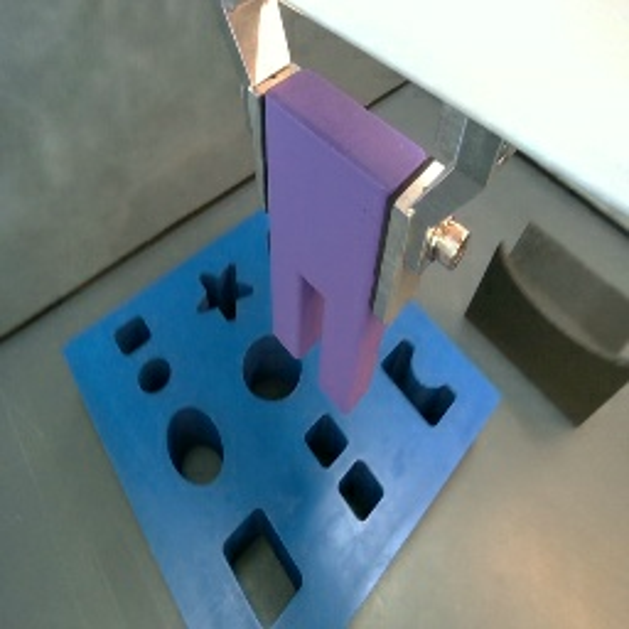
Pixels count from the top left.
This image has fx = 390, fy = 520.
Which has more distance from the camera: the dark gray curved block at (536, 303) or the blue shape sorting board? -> dark gray curved block
